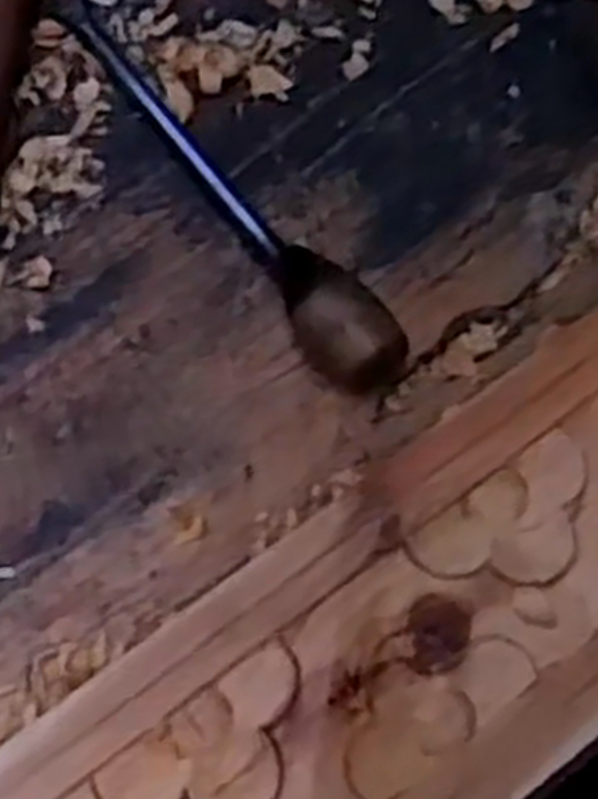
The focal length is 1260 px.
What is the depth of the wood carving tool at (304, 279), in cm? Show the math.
Opposite edges: (47, 7), (407, 368)
Physical size across the view ~ 17.1 cm
Size in the image = sqrt((407 - 47)**2 + (368 - 7)**2) = 510 px
Distance from the camera = focal length * physical size / size in the image = 1260 * 17.1 / 510 = 42.2 cm
